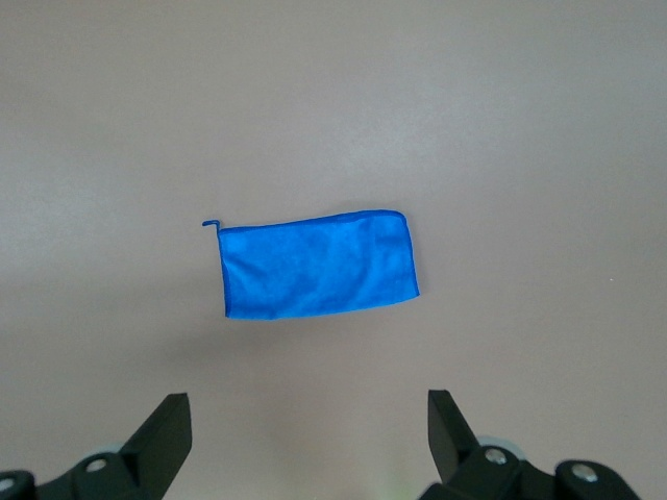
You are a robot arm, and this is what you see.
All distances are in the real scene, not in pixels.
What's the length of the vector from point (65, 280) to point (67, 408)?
approx. 0.218 m
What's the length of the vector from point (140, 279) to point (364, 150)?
approx. 0.397 m
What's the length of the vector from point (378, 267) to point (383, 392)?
approx. 0.206 m
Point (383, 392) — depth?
approx. 0.647 m
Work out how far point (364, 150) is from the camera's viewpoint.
approx. 0.592 m
